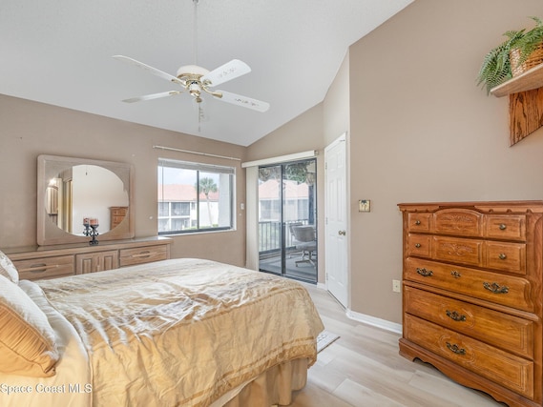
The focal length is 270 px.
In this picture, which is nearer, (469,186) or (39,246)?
(469,186)

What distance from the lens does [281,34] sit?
275cm

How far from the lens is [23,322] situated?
89 cm

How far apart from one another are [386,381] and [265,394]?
3.21ft

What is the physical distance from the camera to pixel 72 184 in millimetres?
3227

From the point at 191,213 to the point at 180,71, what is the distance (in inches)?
118

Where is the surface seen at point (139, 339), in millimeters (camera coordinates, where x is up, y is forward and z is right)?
(-564, 1105, -544)

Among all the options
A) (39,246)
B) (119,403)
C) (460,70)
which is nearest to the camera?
(119,403)

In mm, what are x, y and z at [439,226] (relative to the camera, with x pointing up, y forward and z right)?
(-170, 2023, 1245)

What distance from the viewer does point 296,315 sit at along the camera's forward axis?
1.76 meters

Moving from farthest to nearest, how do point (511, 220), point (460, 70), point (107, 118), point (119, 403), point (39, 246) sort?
point (107, 118)
point (39, 246)
point (460, 70)
point (511, 220)
point (119, 403)

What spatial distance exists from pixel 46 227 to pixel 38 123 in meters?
1.17

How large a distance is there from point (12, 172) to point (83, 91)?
114 cm

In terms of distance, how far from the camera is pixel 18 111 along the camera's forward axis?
2.87 meters

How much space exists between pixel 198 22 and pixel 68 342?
100 inches

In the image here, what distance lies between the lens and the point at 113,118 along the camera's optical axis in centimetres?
355

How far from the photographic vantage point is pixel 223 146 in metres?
4.89

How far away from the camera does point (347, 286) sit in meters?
3.17

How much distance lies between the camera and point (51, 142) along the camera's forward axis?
122 inches

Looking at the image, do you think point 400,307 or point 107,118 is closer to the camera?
point 400,307

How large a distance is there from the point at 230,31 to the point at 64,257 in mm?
2848

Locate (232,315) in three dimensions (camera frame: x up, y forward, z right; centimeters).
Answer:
(-60, 143, -21)

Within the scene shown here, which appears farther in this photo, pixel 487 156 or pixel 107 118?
pixel 107 118
